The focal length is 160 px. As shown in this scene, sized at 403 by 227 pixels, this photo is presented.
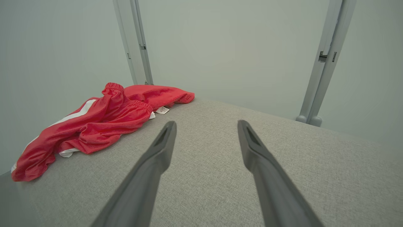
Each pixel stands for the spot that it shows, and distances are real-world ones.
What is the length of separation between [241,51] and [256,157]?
67.5 cm

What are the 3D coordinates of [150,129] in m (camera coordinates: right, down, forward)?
(-0.120, 0.039, 0.362)

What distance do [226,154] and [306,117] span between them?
0.534m

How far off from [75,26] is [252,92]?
2.880 ft

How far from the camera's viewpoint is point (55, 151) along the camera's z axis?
11.83 inches

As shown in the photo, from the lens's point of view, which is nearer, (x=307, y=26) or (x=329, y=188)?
(x=329, y=188)

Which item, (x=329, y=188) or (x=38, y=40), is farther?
(x=38, y=40)

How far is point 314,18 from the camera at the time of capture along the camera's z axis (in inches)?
19.45

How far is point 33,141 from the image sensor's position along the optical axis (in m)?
0.285

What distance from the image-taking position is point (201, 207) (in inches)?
7.93

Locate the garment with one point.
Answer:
(101,123)

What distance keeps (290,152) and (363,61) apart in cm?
48.1

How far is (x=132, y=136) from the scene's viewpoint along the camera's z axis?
13.40 inches

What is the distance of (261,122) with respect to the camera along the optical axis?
0.377 m

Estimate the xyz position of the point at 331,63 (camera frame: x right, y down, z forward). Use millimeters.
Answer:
(455, -172, 530)

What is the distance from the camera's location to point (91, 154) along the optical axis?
30.5 centimetres

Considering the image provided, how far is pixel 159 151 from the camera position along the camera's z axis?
79mm

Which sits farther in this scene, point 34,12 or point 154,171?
point 34,12
